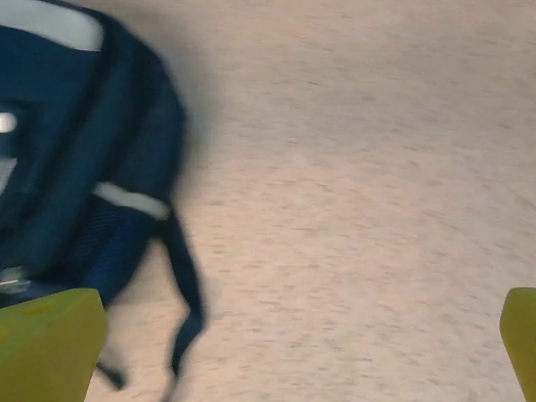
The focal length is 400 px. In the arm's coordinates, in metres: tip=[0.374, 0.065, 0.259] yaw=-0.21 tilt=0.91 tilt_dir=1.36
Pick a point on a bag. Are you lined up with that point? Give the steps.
Bag: pixel (59, 146)
Going straight down, the gripper lands at: (304, 342)
Gap right in the picture ≈ -0.168 m
Gap up in the picture ≈ 0.123 m
Picture right, in the arm's axes = (cos(yaw), sin(yaw)) = (cos(-0.21), sin(-0.21)) = (0.978, -0.208)
Picture up, in the arm's axes = (-sin(yaw), cos(yaw)) = (0.208, 0.978)
Move = gap right × picture right + gap up × picture up = -0.168 × (0.978, -0.208) + 0.123 × (0.208, 0.978) = (-0.139, 0.155) m
Target = tip + move = (0.374, 0.065) + (-0.139, 0.155) = (0.235, 0.220) m
Length of the move = √((-0.139)² + 0.155²) = 0.208 m
Lined up (within 0.02 m)? 0.208 ≥ 0.02, so no
